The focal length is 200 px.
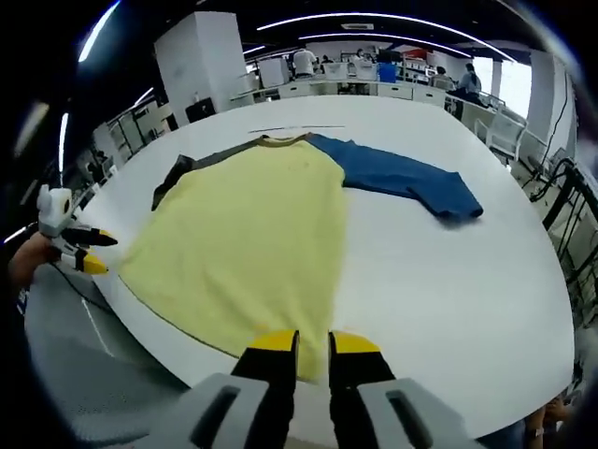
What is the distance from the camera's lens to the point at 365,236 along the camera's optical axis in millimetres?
204

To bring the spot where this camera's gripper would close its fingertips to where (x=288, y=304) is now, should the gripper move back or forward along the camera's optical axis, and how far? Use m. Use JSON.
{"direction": "forward", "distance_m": 0.036}

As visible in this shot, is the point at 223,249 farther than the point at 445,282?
Yes

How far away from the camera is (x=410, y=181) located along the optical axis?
0.253 meters

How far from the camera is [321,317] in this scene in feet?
0.500

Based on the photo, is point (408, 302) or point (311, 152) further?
point (311, 152)

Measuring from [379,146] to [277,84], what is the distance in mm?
2361

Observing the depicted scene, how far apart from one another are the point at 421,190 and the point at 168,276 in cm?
35.4

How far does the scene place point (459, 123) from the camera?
1.628ft

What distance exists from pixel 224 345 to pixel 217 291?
5.8cm

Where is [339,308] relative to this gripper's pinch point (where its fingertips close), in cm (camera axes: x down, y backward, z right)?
(0.3, -3.0, 1.4)

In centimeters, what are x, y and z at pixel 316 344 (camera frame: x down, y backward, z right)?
(8.2, -13.8, 0.5)

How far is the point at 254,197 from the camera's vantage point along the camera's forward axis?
0.274 m

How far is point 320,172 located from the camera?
0.291 m

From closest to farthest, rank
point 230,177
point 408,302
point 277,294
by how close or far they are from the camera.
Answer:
point 408,302 < point 277,294 < point 230,177

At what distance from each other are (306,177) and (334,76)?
225.6 cm

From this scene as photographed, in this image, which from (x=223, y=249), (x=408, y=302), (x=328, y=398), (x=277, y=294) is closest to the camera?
(x=328, y=398)

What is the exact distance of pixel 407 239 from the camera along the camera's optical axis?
0.194m

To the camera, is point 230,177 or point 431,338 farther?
point 230,177

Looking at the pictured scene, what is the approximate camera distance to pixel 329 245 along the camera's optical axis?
0.200 meters

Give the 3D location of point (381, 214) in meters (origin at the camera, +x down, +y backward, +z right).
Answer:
(-0.029, -0.222, 0.086)

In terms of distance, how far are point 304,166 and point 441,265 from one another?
0.820ft

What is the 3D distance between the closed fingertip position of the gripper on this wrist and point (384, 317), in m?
0.055

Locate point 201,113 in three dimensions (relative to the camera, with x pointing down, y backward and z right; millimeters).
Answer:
(-1737, -2016, -1492)

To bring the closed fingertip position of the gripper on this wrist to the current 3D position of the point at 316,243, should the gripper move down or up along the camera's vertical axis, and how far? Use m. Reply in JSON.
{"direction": "up", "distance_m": 0.051}

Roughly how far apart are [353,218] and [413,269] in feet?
0.297

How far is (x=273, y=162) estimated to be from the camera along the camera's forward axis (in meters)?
0.338
